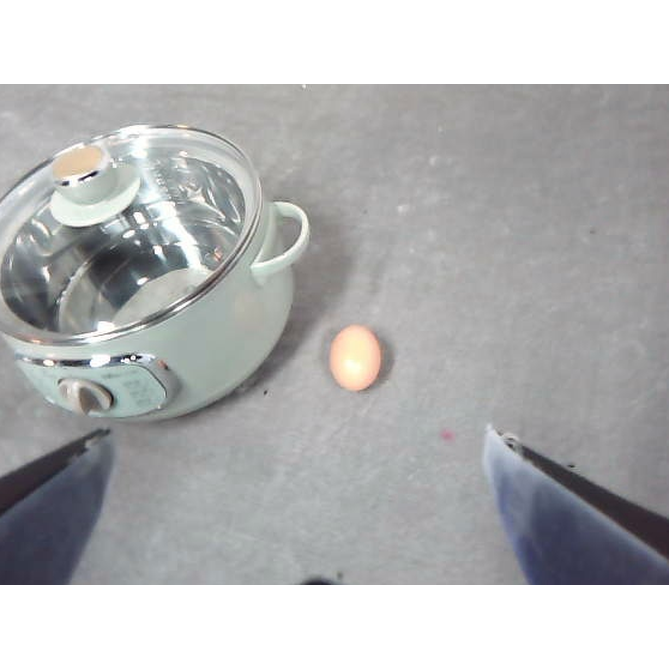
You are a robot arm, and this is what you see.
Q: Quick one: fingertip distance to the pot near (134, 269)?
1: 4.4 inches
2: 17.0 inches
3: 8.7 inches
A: 2
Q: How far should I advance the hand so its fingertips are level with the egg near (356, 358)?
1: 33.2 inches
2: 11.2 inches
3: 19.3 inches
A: 2
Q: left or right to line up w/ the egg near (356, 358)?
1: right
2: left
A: 1
